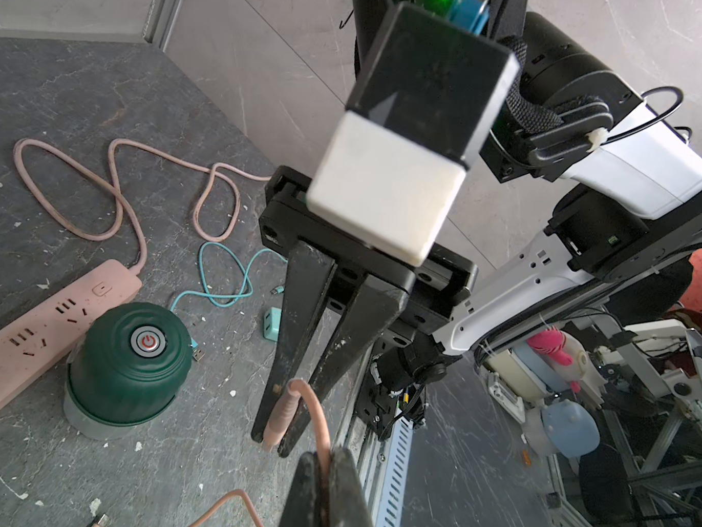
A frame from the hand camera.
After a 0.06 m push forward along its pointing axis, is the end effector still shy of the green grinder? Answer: yes
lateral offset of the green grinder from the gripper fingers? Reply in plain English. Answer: The lateral shift required before the jaws line up with the green grinder is 0.146 m left.
